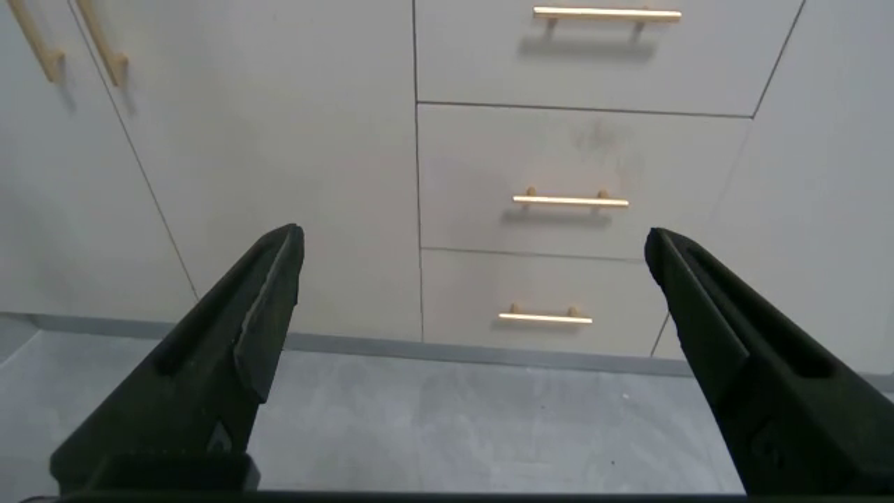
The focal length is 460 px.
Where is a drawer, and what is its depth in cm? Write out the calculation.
Pixel: (500, 57)
Opposite edges: (418, 57), (777, 57)
Size in pixels = 777 − 418 = 359 px
Physical size ≈ 41.1 cm
Distance = focal length × physical size / size in pixels = 460 × 41.1 / 359 = 52.7 cm
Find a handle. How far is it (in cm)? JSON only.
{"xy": [113, 57], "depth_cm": 56.6}
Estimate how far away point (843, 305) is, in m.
0.711
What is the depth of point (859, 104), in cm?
53.4
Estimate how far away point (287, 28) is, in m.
0.532
